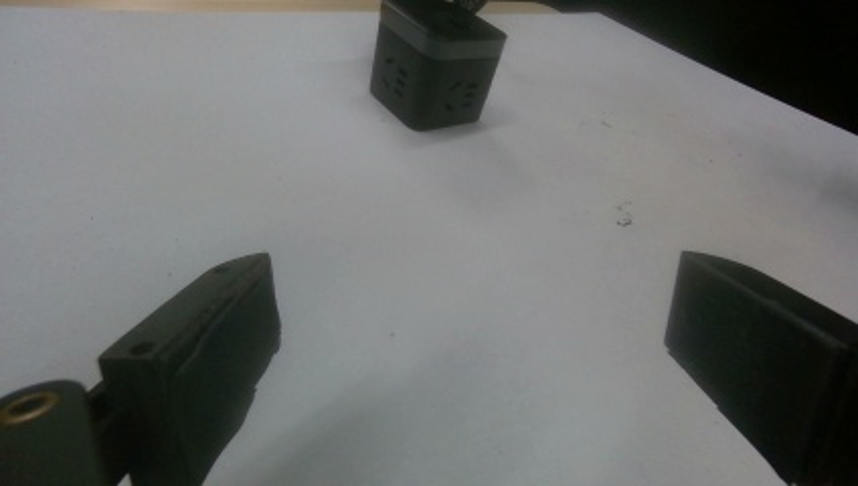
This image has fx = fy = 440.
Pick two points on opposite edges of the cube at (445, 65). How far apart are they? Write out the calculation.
True size ≈ 7.6 cm
Endpoints: (373, 65), (496, 65)
Size in pixels = 496 − 373 = 123 px
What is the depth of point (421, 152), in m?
0.253
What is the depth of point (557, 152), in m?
0.292
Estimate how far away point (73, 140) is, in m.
0.193
